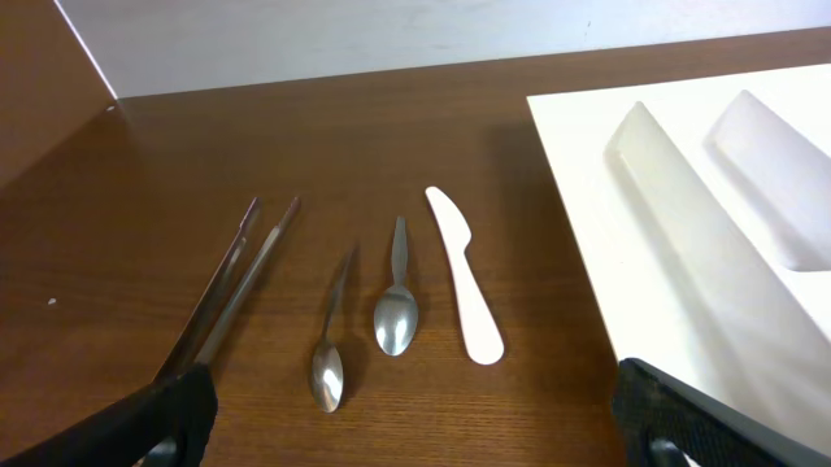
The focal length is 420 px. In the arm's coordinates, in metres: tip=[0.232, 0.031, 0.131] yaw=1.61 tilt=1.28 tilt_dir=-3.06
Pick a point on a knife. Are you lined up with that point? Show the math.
Knife: at (464, 275)
Going straight down, the gripper lands: below the picture
Error right in the picture ≈ 0.016 m
Error up in the picture ≈ 0.153 m
Picture right, in the arm's axes = (cos(yaw), sin(yaw)) = (cos(1.61), sin(1.61)) = (-0.039, 0.999)
Picture up, in the arm's axes = (-sin(yaw), cos(yaw)) = (-0.999, -0.039)
Move = error right * picture right + error up * picture up = 0.016 * (-0.039, 0.999) + 0.153 * (-0.999, -0.039) = (-0.153, 0.010) m
New position = tip + move = (0.232, 0.031) + (-0.153, 0.010) = (0.079, 0.041) m
Distance to move = sqrt((-0.153)^2 + 0.010^2) = 0.153 m
Lined up (within 0.02 m)? 0.153 >= 0.02, so no
